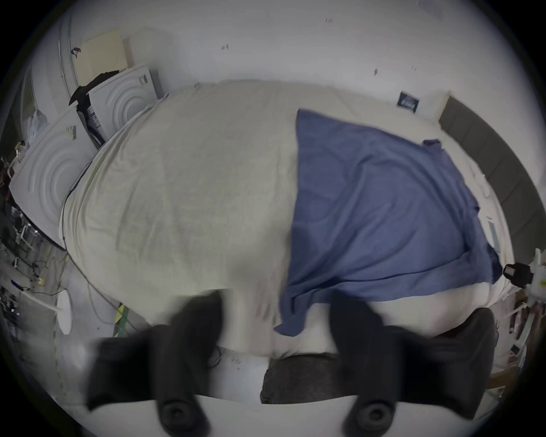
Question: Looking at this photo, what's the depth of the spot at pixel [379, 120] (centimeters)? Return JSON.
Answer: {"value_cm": 43.1}

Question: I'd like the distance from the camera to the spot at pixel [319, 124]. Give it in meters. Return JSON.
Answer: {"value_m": 0.368}

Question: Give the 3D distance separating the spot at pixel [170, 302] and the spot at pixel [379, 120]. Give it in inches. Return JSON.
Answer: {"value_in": 29.6}

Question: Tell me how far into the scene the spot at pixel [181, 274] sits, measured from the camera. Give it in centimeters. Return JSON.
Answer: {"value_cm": 19.6}

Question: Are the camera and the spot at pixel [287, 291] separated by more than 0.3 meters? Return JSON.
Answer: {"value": false}

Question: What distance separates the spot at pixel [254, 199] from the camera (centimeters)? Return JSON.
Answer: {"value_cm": 24.9}

